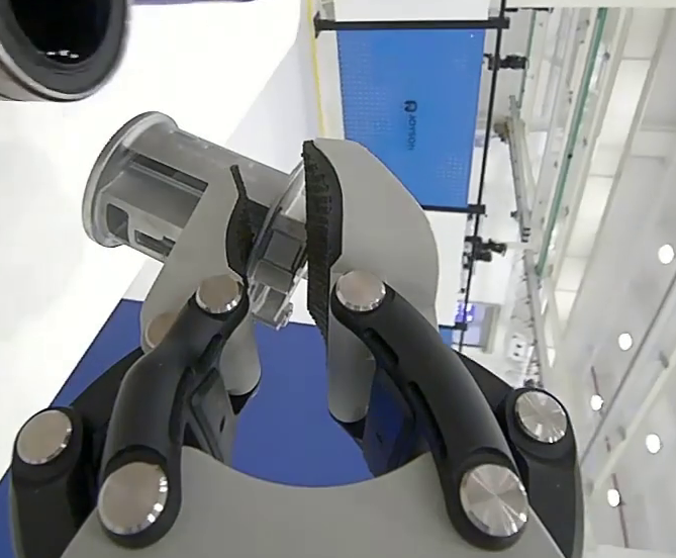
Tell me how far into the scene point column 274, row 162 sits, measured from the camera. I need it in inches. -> Somewhere near 93.8 inches.
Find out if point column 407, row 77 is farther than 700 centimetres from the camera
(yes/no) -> no
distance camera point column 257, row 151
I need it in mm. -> 2161 millimetres or so.
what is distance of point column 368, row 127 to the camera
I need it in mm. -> Close to 3396 millimetres.
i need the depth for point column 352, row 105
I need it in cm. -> Approximately 327.8 centimetres.
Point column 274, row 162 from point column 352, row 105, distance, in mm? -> Best guess: 1150 millimetres.
